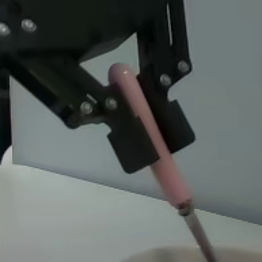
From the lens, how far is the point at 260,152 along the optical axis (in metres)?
0.735

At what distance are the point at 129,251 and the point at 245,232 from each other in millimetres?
118

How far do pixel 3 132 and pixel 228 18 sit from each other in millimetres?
391

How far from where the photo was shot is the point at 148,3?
31.7cm

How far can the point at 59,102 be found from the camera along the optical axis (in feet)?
0.995

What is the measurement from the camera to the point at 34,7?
0.988ft

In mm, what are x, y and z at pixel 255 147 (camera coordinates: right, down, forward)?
(111, 14, 737)

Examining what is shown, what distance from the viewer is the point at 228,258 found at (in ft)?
1.137

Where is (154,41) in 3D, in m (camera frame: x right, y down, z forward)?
(0.009, -0.036, 0.326)

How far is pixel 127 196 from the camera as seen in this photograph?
0.855 meters

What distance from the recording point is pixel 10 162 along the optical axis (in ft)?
3.439

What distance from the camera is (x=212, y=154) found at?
0.779 metres

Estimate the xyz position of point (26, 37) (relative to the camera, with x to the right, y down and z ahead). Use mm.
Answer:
(-38, -34, 299)

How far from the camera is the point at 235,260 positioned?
1.135ft
